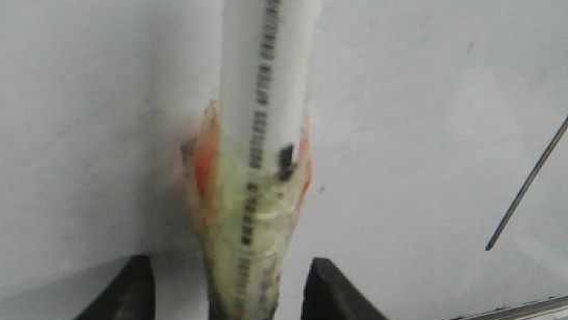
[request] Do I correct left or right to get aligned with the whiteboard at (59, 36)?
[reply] Left
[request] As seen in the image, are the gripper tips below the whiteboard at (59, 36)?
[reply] Yes
